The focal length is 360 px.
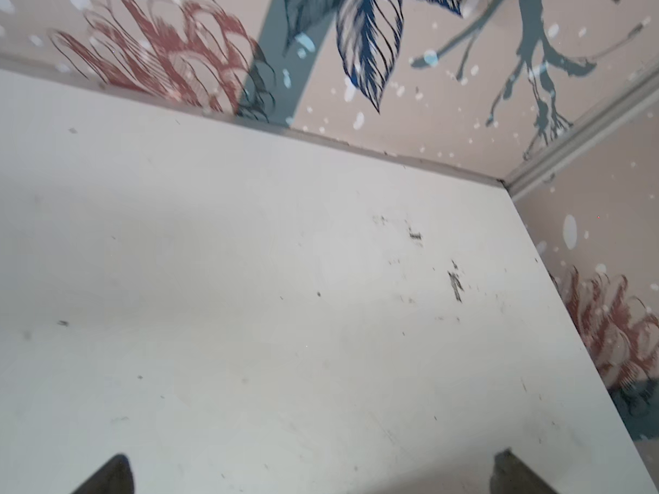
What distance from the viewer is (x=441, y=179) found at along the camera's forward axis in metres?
0.704

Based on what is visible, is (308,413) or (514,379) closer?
(308,413)

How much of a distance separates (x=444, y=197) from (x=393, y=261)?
22.0 cm

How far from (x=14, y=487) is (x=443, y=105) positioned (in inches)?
27.06

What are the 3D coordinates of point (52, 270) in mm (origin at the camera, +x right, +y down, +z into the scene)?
(-235, 19, 299)

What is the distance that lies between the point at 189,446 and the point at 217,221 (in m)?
0.215

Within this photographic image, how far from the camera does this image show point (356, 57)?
1.729ft

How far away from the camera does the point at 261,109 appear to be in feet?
1.787

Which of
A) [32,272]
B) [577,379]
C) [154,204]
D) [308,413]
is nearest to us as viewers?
[32,272]

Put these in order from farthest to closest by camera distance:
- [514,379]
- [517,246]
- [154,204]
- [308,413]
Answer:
1. [517,246]
2. [514,379]
3. [154,204]
4. [308,413]

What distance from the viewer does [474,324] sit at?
54.8 centimetres

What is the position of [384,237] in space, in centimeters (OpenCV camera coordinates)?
(8.0, -1.2, 54.1)

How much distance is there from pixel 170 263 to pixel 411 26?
16.75 inches

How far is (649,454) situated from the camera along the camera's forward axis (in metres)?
0.649

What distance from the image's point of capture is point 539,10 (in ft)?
1.770

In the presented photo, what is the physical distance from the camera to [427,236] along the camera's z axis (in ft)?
1.947

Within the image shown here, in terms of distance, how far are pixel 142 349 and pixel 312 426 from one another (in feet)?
0.558

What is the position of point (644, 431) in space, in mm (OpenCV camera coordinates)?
(546, 301, 658)

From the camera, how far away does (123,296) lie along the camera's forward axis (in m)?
0.317

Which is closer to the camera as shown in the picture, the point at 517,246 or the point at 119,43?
the point at 119,43

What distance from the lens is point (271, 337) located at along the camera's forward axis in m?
0.373

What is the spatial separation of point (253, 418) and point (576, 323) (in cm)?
70.9

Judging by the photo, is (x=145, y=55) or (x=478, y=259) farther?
(x=478, y=259)
